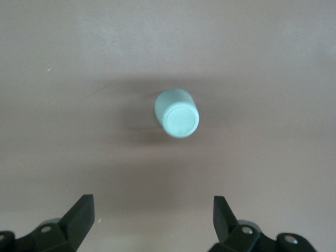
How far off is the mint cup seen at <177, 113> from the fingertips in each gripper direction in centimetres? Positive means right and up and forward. [2, 6, 15]
